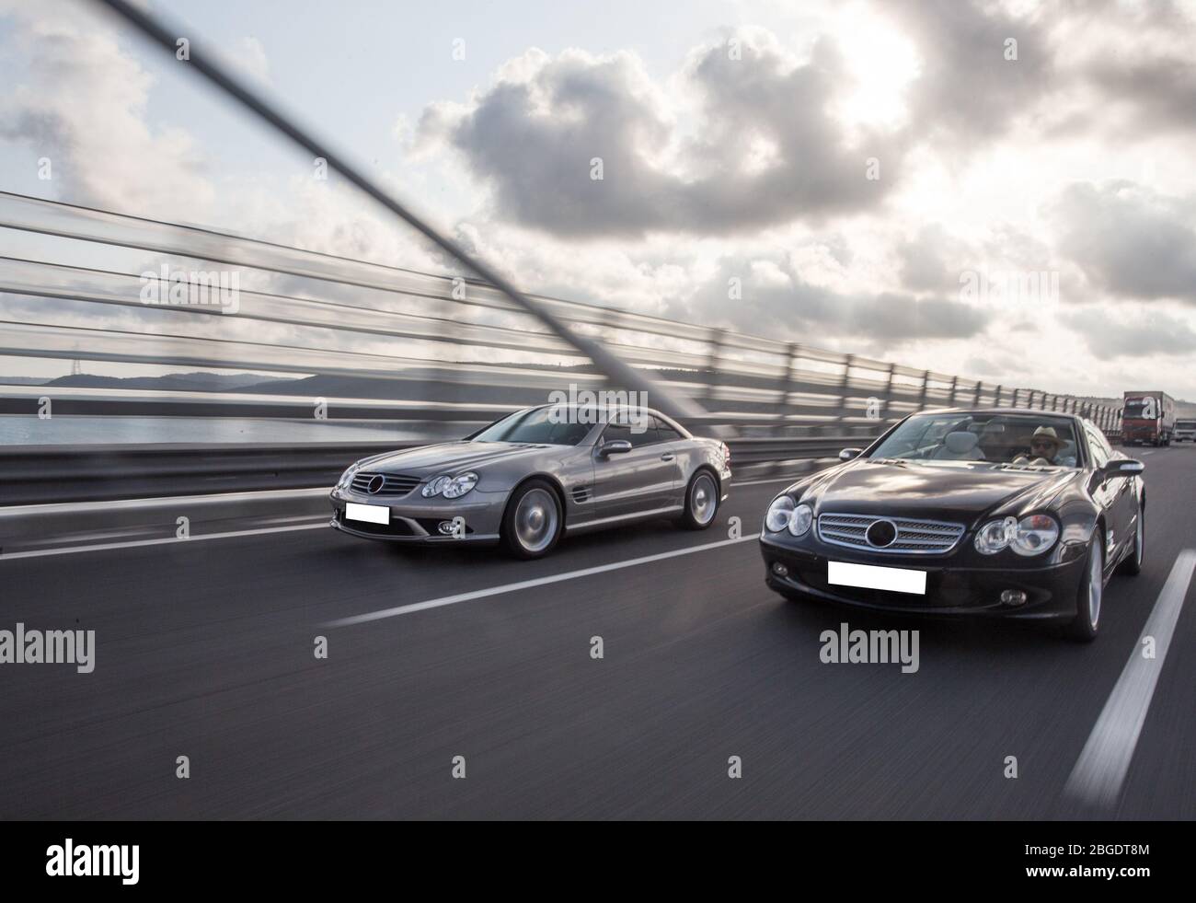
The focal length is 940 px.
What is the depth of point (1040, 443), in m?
6.078
